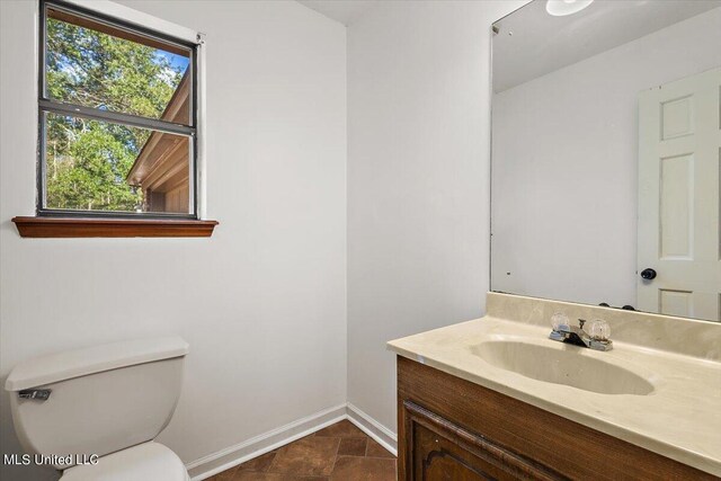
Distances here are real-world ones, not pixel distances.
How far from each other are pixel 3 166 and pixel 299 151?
4.17 ft

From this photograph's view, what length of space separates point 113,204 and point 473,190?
1651mm

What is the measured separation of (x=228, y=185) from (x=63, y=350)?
3.25ft

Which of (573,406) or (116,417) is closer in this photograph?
(573,406)

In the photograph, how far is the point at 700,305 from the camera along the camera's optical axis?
0.97 metres

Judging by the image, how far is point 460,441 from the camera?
88 centimetres

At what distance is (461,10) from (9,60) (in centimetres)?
185

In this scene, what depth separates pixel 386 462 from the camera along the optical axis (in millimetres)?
1806

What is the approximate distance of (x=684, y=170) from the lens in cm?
99

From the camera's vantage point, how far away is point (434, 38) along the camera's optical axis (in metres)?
1.68

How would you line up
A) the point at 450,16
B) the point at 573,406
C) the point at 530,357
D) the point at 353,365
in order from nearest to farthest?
the point at 573,406 → the point at 530,357 → the point at 450,16 → the point at 353,365

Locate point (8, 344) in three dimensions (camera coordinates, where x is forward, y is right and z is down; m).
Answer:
(1.29, -1.35, 0.40)

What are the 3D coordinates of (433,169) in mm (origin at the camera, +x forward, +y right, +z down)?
(1702, 368, -359)

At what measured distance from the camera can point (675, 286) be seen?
3.33ft

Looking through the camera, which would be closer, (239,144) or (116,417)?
(116,417)

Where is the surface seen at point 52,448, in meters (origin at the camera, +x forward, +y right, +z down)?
(1.14, -1.04, 0.71)

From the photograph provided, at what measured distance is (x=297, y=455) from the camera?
1.87m

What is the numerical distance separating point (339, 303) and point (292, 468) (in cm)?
94

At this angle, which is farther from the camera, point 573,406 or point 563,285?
point 563,285

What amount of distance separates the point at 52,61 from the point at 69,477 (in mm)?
1597

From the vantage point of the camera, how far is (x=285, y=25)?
198cm

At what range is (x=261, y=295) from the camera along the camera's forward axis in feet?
6.29

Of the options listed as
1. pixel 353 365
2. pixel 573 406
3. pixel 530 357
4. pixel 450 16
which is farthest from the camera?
pixel 353 365
